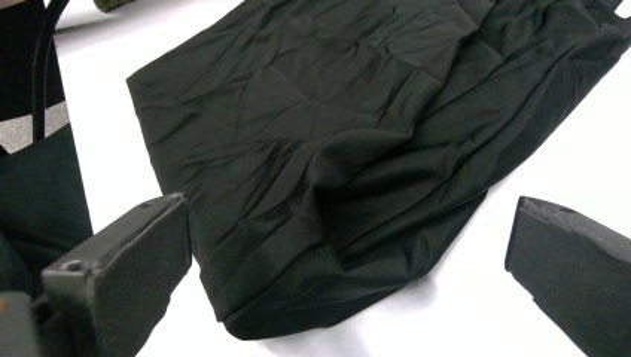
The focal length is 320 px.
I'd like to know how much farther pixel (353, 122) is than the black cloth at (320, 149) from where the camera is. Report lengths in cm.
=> 3.7
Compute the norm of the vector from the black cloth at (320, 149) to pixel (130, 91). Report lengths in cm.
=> 17.0
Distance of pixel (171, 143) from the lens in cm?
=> 17.4
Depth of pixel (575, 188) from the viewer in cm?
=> 13.9
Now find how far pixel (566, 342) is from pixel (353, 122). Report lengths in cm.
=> 11.6
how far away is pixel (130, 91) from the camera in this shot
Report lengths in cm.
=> 21.9
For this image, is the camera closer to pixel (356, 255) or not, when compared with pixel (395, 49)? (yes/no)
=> yes
